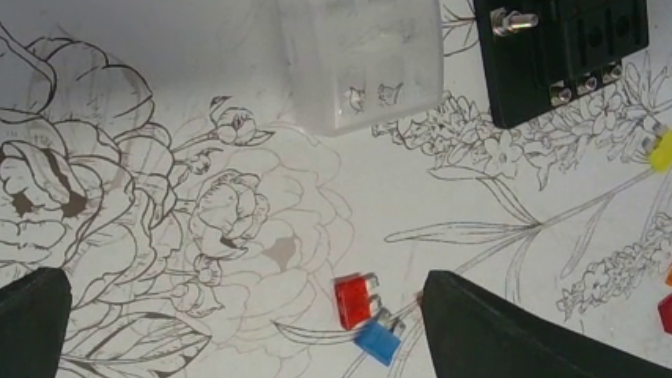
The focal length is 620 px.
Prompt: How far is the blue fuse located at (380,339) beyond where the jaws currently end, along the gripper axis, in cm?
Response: 3.8 centimeters

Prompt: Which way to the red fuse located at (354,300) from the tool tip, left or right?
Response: Right

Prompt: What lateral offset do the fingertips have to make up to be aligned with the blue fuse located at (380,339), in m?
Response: Right 0.060 meters

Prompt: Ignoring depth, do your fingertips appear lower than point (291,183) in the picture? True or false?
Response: True

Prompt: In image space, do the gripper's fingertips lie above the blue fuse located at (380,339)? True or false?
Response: True

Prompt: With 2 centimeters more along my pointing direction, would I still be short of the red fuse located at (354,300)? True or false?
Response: True

